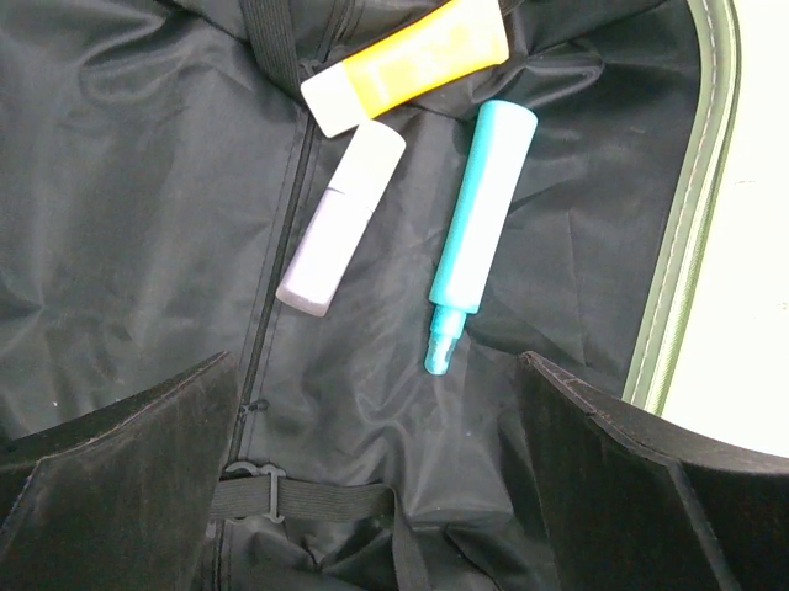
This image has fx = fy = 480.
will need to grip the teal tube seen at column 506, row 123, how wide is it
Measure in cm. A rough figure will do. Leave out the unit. 3
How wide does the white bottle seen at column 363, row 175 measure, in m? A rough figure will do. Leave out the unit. 0.03
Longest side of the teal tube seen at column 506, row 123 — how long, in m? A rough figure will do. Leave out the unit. 0.18
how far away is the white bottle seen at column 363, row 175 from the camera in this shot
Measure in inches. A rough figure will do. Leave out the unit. 11
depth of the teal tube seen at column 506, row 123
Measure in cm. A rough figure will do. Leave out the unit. 30
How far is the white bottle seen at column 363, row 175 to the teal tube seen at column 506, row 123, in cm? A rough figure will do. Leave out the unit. 10
